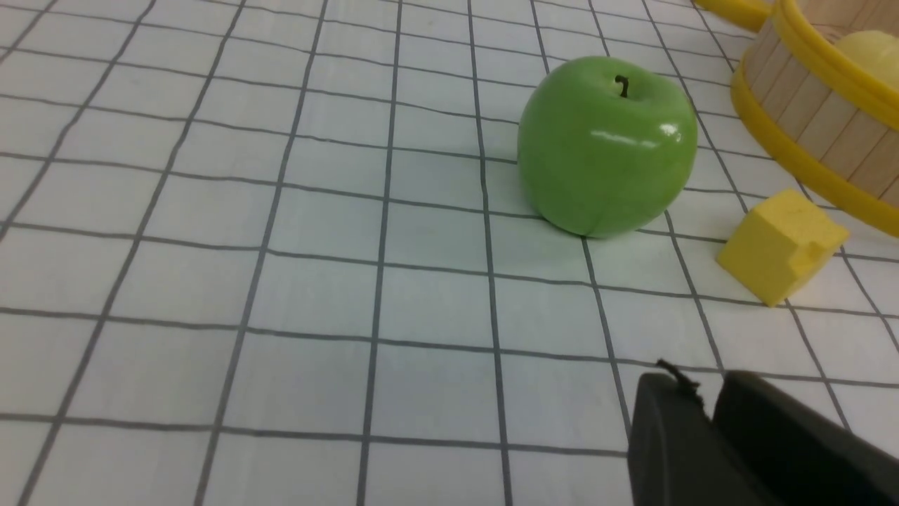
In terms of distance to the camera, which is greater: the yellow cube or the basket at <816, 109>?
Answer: the basket
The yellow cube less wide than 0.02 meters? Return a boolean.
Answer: false
